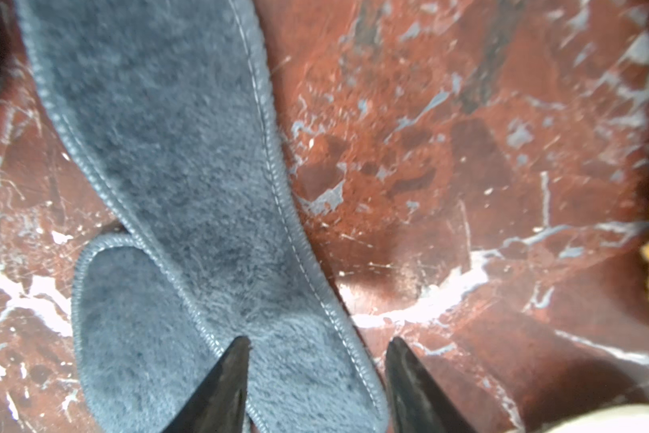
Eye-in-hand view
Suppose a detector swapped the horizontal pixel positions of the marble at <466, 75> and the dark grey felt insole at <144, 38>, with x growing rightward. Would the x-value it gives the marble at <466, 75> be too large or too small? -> too small
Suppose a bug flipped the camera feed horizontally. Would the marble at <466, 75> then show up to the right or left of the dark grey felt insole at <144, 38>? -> left
